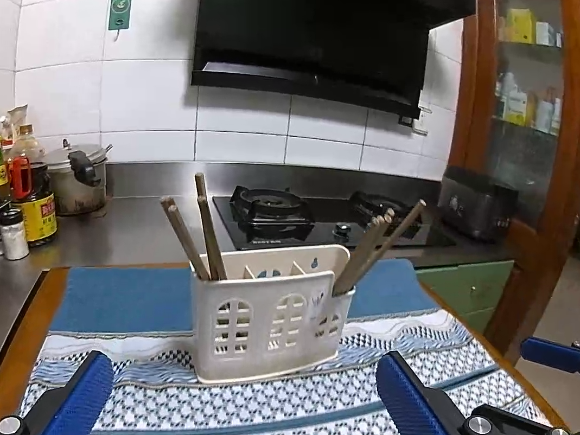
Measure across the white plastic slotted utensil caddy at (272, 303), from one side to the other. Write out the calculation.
Real span ≈ 15.5 cm
Edges: (268, 249), (278, 374)
Apparent span = √((278 - 268)² + (374 - 249)²) = 125 px
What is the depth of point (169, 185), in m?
1.11
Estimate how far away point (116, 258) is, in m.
0.69
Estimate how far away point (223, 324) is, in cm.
34.8
